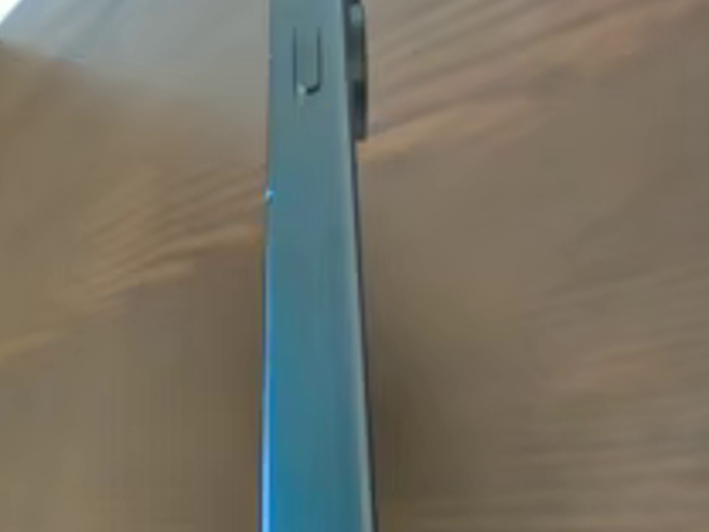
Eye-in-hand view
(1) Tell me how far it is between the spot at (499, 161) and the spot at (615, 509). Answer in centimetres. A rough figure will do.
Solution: Just about 13 cm.
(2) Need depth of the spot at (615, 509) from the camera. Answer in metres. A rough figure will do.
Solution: Roughly 0.31 m from the viewpoint.
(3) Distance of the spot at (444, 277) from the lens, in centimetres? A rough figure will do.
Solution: The camera is 40 cm from the spot at (444, 277).
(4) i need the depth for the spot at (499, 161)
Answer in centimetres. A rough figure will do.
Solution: I'd say 39 cm.
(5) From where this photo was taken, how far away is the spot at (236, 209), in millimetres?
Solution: Its depth is about 534 mm.
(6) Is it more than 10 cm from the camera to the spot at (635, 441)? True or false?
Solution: True.
